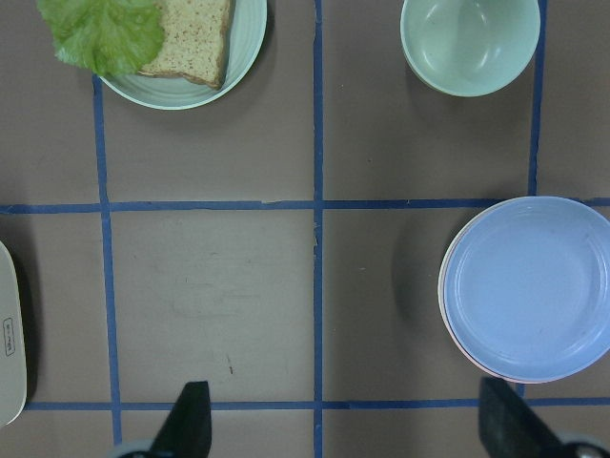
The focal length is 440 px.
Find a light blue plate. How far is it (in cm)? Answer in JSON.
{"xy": [524, 281], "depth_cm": 50.3}
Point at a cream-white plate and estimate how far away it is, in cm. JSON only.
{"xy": [155, 93], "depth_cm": 47.5}
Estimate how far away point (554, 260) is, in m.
0.499
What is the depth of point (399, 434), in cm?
53.4
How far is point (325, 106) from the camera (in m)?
0.489
